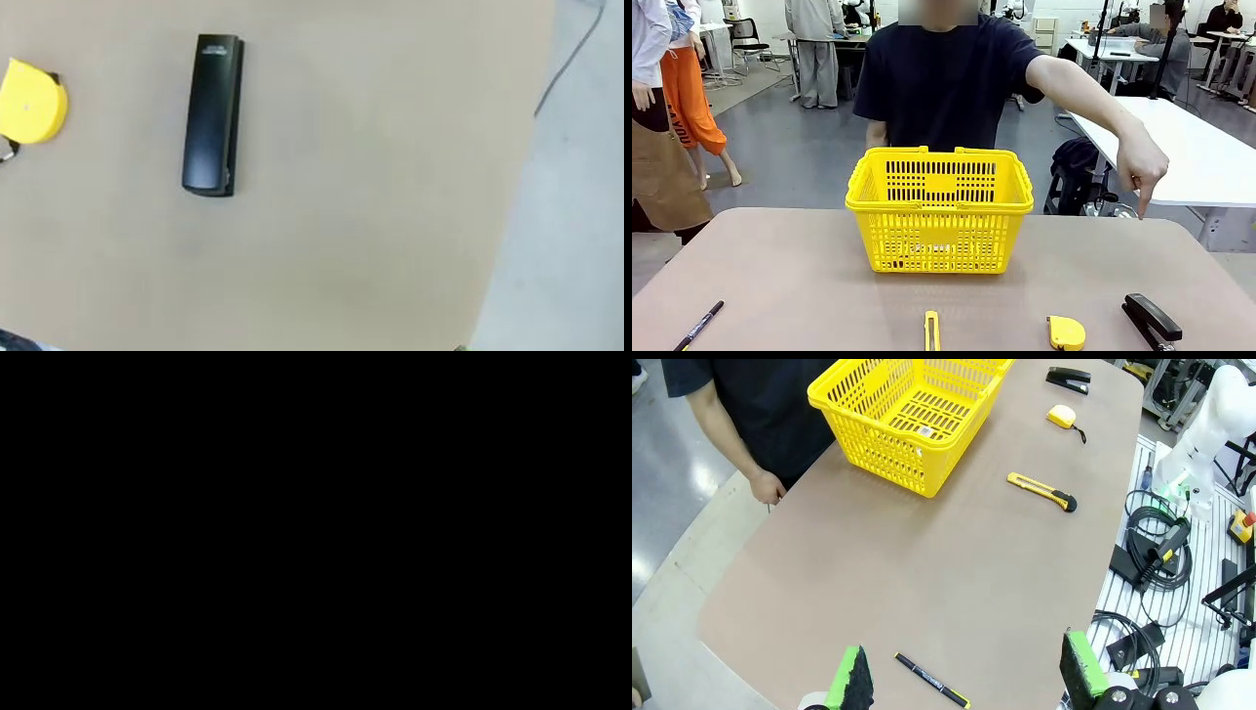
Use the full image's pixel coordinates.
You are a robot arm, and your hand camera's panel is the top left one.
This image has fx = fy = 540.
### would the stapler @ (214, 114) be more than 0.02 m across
Yes.

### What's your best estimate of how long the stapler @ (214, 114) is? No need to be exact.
I'd put the stapler @ (214, 114) at 0.11 m.

